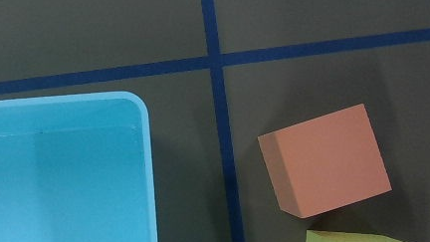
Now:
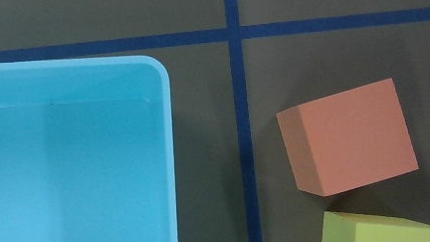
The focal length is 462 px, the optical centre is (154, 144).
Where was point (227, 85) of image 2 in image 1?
[209, 110]
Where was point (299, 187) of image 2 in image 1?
[281, 208]
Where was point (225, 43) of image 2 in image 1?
[207, 70]
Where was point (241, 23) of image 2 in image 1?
[221, 51]
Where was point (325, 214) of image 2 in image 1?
[308, 233]
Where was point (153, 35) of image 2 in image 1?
[138, 64]
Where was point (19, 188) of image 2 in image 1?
[11, 215]
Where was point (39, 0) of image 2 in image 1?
[28, 34]
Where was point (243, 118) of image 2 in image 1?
[226, 142]
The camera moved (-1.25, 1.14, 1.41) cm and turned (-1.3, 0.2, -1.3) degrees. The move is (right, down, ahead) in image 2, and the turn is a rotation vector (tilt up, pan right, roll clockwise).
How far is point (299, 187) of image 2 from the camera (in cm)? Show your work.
Match in image 1: (281, 208)
Lens distortion: small
Without the rotation = (281, 208) rotated by (1.3, -0.2, 1.3) degrees = (278, 200)
Parallax in x = 278 - 299 = -21 px
Pixels from centre = 278 - 154 = 124 px
Depth = (focal length * move right - pixels from centre * move ahead) / parallax = (462 * (-1.25) - 124 * 1.41) / (-21) = (-577.5 - 174.84) / (-21) = -752.34 / (-21) = 35.8 cm
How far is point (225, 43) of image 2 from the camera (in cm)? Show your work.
Match in image 1: (207, 70)
Lens distortion: small
Without the rotation = (207, 70) rotated by (1.3, -0.2, 1.3) degrees = (207, 60)
Parallax in x = 207 - 225 = -18 px
Pixels from centre = 207 - 154 = 53 px
Depth = (focal length * move right - pixels from centre * move ahead) / parallax = (462 * (-1.25) - 53 * 1.41) / (-18) = (-577.5 - 74.73) / (-18) = -652.23 / (-18) = 36.2 cm
